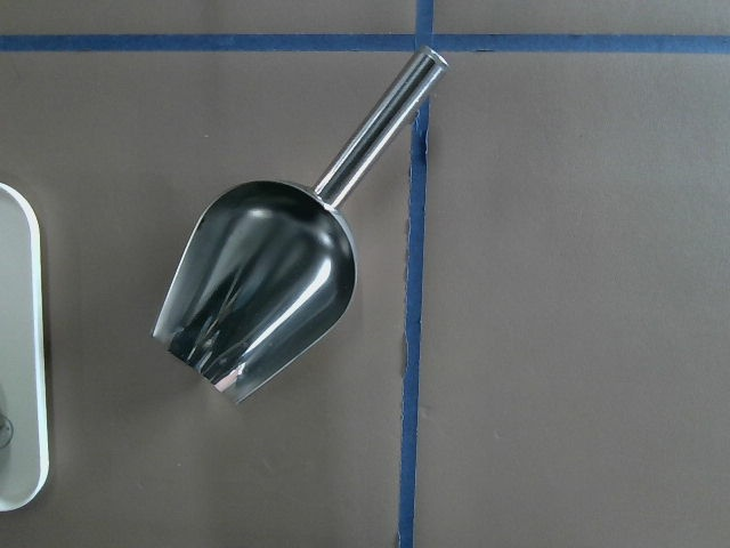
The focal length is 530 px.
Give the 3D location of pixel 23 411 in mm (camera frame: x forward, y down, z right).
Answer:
(357, 95, -233)

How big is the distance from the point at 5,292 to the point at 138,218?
104 mm

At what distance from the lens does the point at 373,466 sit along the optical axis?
0.350 m

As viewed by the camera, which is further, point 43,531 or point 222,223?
point 43,531

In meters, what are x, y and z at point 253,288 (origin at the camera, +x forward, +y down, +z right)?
(0.309, 0.009, -0.065)

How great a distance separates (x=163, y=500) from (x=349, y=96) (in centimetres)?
29.8

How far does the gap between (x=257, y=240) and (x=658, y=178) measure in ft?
0.791

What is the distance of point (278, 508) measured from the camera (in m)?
0.358

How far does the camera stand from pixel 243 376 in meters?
0.330

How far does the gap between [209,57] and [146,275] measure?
0.144m

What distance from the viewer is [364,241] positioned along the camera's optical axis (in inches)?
13.12

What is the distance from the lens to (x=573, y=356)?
1.089ft

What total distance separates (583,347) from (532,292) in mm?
48

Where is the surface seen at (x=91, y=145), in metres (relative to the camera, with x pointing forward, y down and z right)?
(0.335, -0.081, -0.175)

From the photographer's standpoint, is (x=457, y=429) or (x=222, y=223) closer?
(x=222, y=223)

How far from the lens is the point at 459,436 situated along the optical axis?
1.126 feet

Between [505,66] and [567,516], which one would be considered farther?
[567,516]

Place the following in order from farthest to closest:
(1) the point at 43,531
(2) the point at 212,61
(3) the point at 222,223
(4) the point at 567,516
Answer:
(1) the point at 43,531, (4) the point at 567,516, (2) the point at 212,61, (3) the point at 222,223

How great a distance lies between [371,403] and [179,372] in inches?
5.09

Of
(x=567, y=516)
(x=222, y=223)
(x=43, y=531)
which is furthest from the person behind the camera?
(x=43, y=531)

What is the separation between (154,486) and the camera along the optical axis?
362 millimetres

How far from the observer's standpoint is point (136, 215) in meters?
0.339

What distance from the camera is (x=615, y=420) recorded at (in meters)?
0.335
